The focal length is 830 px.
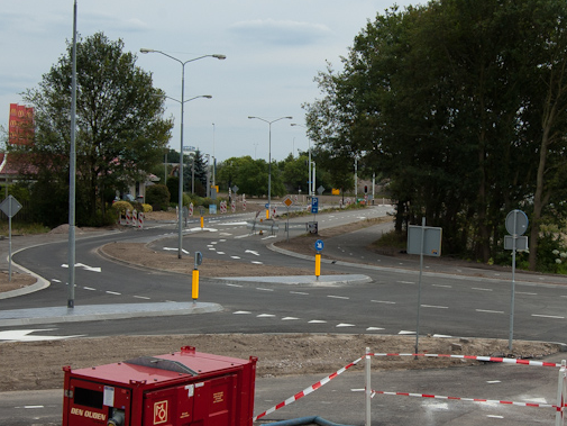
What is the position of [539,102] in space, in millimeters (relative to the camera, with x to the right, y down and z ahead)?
(13483, -5840, 42670)

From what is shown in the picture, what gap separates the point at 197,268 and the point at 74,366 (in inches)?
440

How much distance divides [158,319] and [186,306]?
2.06 meters

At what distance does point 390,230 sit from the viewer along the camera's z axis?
6990cm

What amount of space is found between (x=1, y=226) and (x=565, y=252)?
135 ft

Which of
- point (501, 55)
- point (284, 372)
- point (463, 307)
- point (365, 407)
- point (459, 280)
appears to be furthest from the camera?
point (501, 55)

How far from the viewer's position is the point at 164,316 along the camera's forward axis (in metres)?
24.1

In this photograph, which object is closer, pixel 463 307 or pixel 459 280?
pixel 463 307

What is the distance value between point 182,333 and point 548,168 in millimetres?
27434

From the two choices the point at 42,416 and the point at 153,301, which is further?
the point at 153,301

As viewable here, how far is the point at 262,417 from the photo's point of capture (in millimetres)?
11030

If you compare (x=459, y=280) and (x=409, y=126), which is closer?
(x=459, y=280)

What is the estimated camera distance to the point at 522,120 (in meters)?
43.8

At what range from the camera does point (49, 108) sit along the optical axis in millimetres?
67677

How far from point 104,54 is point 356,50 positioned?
20931 mm

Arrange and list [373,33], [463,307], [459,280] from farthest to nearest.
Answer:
[373,33] → [459,280] → [463,307]

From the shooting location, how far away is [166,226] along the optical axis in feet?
245

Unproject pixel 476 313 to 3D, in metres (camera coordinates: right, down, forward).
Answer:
(5.75, 2.98, 24.17)

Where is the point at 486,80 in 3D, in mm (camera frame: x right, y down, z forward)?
(10710, -7016, 43037)

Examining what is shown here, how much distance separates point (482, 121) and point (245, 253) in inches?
614

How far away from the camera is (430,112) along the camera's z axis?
4713 centimetres

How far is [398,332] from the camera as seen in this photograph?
2020 centimetres

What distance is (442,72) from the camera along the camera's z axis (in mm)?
44926
